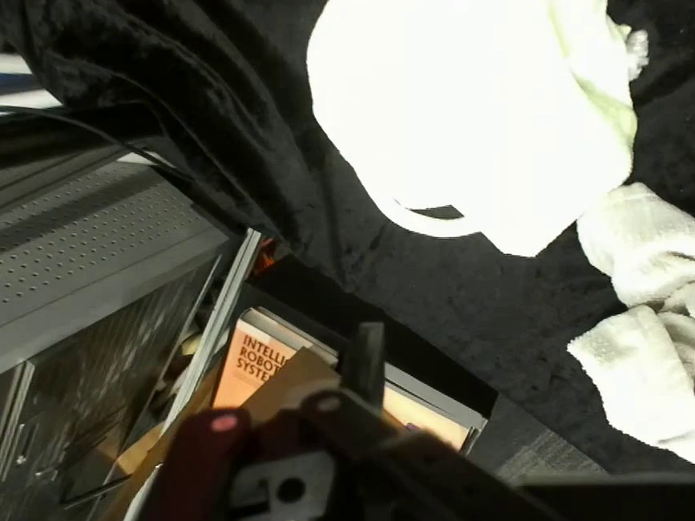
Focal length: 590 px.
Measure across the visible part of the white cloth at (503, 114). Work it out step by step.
Physical span ≈ 21.4 cm
Endpoints: (314, 114), (634, 114)
Span in pixels = 634 − 314 = 320 px
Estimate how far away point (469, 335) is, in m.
0.484
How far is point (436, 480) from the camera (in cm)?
8.6
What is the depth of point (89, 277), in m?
1.134
